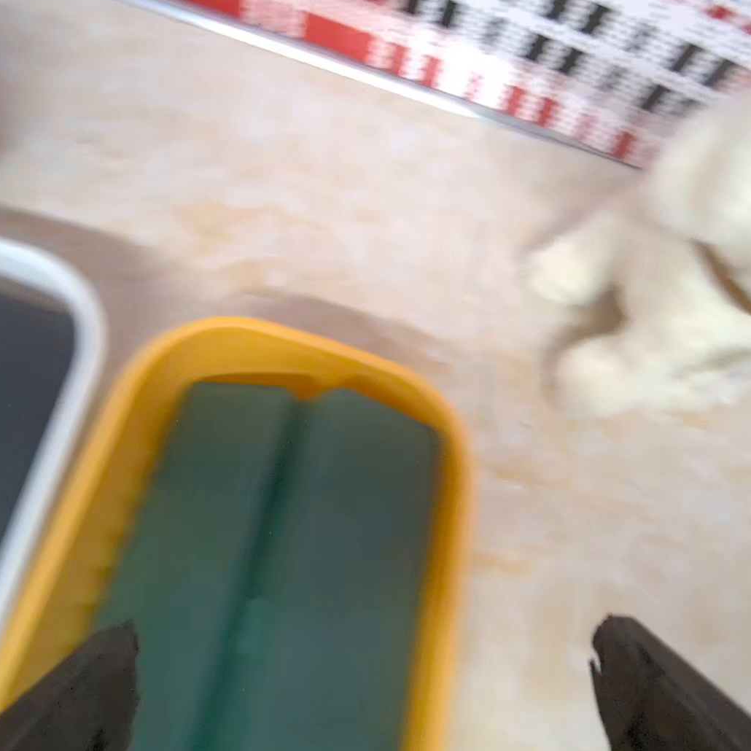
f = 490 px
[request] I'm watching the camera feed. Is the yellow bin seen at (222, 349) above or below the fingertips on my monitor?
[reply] Above
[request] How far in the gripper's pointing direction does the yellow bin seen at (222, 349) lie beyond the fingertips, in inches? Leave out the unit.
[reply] 6.2
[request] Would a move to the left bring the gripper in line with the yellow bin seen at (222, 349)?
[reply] Yes
